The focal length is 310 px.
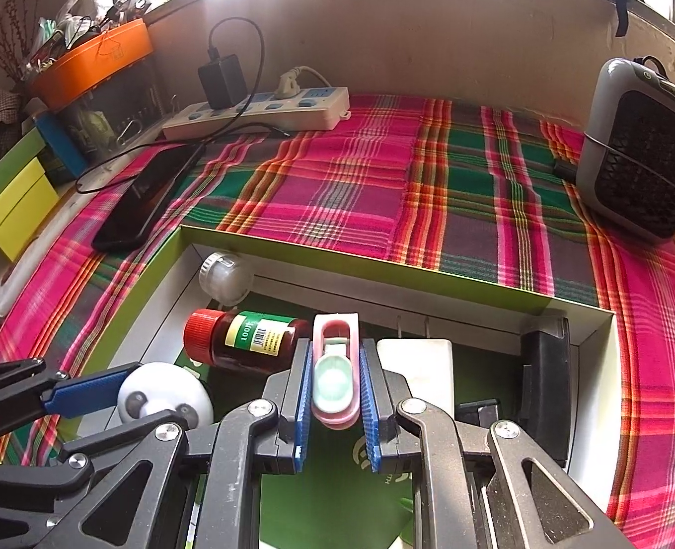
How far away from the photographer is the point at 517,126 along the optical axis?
27.0 cm

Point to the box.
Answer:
(384, 269)

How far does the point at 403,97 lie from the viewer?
1.082 feet

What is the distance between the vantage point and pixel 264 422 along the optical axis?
7.4cm

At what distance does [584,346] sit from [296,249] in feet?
0.512

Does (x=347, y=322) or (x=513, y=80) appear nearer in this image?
(x=347, y=322)

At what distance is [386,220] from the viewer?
0.651ft

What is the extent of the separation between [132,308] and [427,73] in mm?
386

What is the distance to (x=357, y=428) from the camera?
0.120m

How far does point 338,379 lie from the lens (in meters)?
0.111

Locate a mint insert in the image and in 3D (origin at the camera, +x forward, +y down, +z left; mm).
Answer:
(335,375), at (111, 38, 1)

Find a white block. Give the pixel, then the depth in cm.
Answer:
(416,370), 11.4 cm

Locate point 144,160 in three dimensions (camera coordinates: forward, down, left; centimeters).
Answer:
(34.0, -15.8, 26.7)

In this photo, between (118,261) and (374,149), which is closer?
(118,261)

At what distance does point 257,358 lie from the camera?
117 mm

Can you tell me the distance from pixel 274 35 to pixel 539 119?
14.28 inches

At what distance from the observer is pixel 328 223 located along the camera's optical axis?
20.3 cm

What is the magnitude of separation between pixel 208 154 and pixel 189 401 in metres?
0.279

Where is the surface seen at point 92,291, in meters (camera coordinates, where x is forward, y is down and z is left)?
(0.197, 0.015, 0.207)

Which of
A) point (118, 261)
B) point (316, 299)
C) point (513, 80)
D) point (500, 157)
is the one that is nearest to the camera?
point (316, 299)
